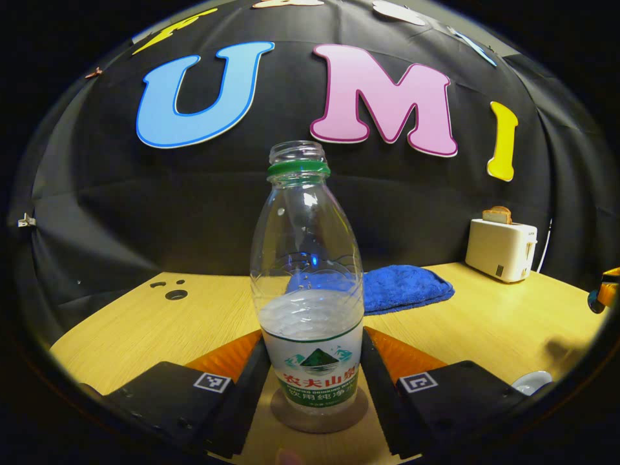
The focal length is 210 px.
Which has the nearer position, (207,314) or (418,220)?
(207,314)

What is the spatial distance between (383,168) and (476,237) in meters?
0.368

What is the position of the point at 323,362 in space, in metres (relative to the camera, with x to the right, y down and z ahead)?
(0.007, 0.078, 0.089)

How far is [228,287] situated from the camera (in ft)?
1.382

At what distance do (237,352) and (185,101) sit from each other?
0.470 metres

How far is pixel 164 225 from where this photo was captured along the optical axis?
39.0cm

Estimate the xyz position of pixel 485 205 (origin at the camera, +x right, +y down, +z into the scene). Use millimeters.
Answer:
(511, -92, 436)

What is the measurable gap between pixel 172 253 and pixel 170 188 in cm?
18.5

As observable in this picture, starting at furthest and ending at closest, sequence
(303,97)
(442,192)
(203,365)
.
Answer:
(442,192) > (303,97) > (203,365)

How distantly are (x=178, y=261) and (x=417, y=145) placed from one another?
0.629m

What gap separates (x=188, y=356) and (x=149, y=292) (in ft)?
0.858

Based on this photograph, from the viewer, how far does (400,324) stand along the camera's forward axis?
10.96 inches

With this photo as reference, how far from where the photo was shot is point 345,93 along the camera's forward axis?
1.011 ft

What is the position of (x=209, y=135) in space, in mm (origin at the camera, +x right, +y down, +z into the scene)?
(-189, -207, 315)

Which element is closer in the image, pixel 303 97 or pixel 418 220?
pixel 303 97

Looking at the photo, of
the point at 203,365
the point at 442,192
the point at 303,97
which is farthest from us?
the point at 442,192

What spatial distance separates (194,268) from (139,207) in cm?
22.4

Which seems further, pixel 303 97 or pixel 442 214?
pixel 442 214

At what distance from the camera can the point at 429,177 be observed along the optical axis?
39.0 cm

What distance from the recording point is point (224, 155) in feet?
1.117

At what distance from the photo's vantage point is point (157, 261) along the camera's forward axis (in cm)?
43.3

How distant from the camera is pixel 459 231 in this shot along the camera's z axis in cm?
45.9

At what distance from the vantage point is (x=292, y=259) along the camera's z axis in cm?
9.0
